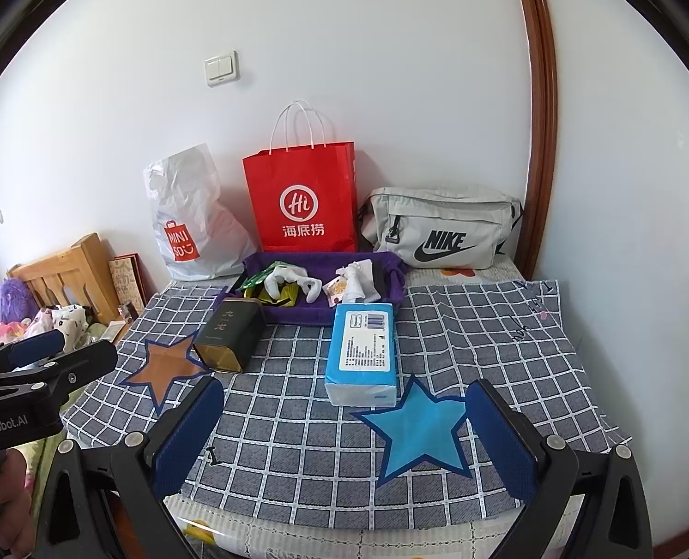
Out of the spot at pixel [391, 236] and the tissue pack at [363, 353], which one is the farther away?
the spot at pixel [391, 236]

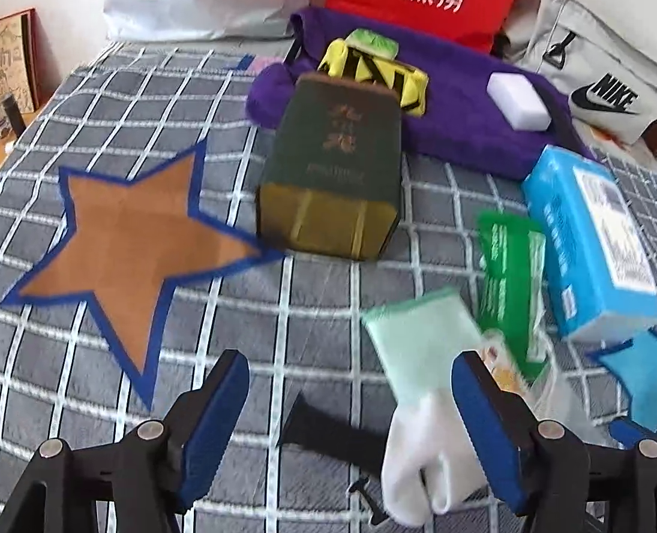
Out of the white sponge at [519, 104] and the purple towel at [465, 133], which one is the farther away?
the white sponge

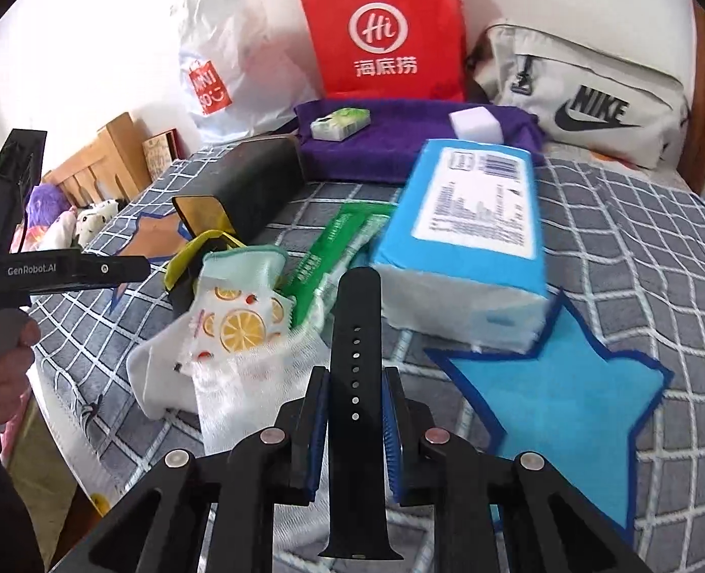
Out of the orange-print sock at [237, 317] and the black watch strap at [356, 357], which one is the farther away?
the orange-print sock

